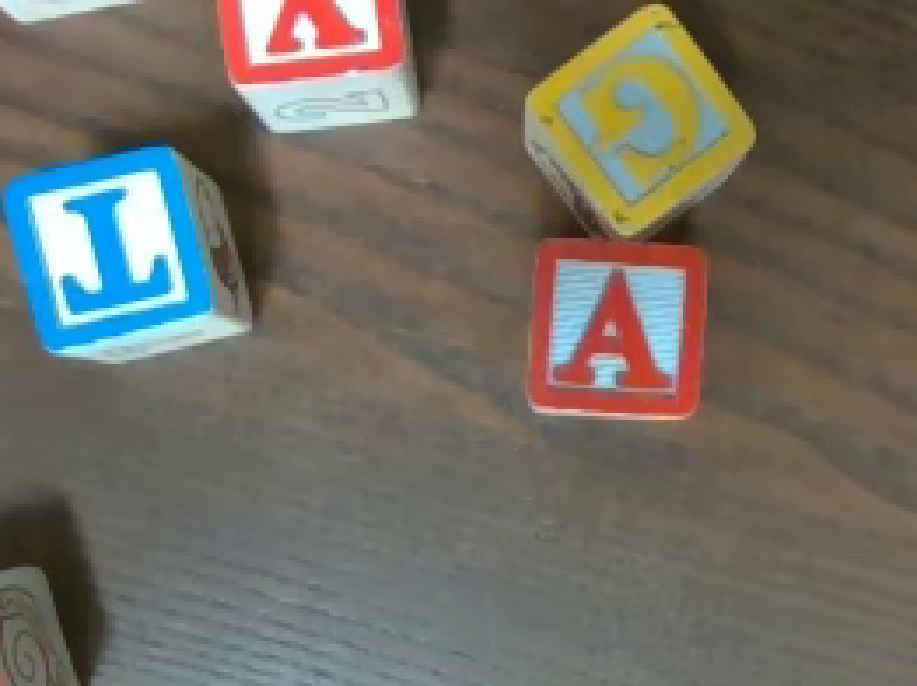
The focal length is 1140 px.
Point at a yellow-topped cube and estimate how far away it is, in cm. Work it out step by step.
Location: (638, 127)
Opposite edges: (559, 187), (713, 72)
Size in pixels = sqrt((713 - 559)^2 + (187 - 72)^2) = 192 px
Real size: about 3.3 cm
Distance from the camera = focal length * real size / size in pixels = 1140 * 3.3 / 192 = 19.6 cm
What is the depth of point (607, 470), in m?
0.23
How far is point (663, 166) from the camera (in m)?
0.20
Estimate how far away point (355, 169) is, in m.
0.22
